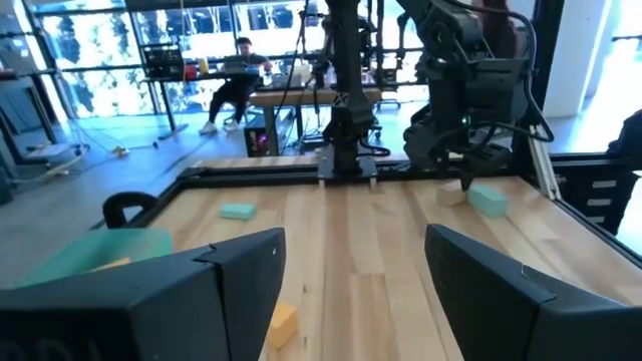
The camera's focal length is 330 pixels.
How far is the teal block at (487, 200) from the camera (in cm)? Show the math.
Real size ≈ 4.3 cm
Edges: (481, 211), (494, 190)
Apparent size = sqrt((494 - 481)^2 + (211 - 190)^2) = 25 px
Distance = focal length * real size / apparent size = 330 * 4.3 / 25 = 56.8 cm
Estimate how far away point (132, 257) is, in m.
0.45
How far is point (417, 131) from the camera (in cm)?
52.0
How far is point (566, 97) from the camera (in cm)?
385.4
